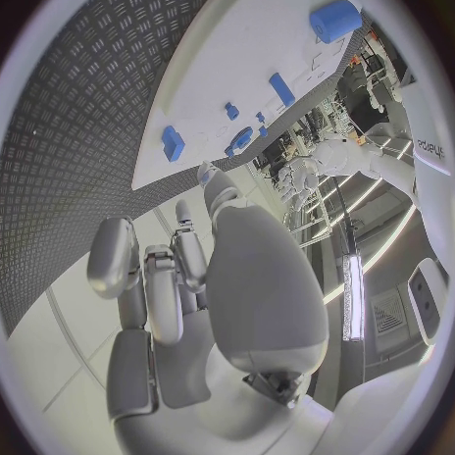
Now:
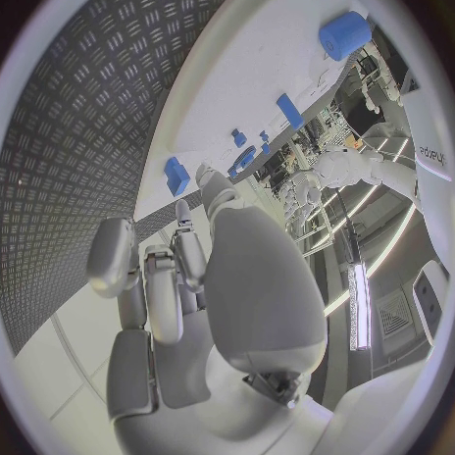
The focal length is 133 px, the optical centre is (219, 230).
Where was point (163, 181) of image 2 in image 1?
[160, 148]
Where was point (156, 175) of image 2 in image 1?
[153, 142]
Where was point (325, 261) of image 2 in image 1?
[321, 253]
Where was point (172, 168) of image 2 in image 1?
[168, 135]
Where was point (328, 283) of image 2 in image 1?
[324, 276]
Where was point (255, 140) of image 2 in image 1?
[252, 121]
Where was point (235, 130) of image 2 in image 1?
[228, 104]
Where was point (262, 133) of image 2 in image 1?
[258, 114]
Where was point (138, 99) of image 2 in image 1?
[141, 70]
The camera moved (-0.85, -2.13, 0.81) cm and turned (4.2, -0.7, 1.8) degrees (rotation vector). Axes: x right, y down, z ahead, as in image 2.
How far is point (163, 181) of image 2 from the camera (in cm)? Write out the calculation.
In image 1: (160, 148)
Lens distortion: too large to triangulate
Depth by eye ≈ 14.6 cm
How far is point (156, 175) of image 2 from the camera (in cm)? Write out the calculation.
In image 1: (153, 142)
Lens distortion: too large to triangulate
Depth by eye ≈ 12.3 cm
